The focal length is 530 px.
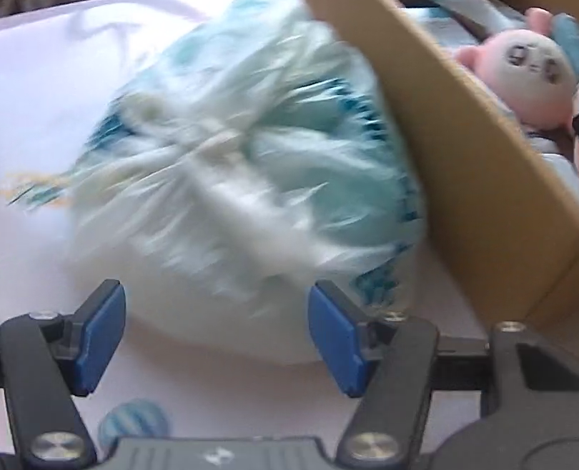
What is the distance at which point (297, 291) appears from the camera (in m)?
0.28

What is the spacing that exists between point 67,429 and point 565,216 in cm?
25.1

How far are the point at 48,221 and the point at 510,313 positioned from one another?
0.31 meters

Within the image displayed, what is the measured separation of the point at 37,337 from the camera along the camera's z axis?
0.300 feet

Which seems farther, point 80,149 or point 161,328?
point 80,149

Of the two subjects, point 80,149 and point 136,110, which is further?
point 80,149

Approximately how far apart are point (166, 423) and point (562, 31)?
1.597 feet

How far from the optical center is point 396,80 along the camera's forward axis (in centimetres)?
35.6

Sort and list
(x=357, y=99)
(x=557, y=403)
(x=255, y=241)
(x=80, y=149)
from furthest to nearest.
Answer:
(x=80, y=149) > (x=357, y=99) > (x=255, y=241) > (x=557, y=403)

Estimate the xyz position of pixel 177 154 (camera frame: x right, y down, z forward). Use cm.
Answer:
(-6.2, -4.4, 29.0)

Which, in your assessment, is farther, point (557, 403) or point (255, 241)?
point (255, 241)

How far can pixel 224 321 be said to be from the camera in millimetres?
283

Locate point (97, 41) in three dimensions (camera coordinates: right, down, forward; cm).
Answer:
(-18.3, -18.5, 46.6)

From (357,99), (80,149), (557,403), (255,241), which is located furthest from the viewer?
(80,149)

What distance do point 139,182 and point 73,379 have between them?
0.654 ft

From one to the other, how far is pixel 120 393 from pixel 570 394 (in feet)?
0.86

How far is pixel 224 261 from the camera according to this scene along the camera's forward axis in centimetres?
27.7

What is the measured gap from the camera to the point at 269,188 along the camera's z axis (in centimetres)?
28.9

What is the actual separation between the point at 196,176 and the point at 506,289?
194mm

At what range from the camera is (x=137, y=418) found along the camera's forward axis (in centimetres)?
27.6

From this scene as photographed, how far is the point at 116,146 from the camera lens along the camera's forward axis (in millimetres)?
320

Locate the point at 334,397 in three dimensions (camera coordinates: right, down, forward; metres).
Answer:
(0.028, 0.094, 0.300)

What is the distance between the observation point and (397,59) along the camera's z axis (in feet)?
1.14
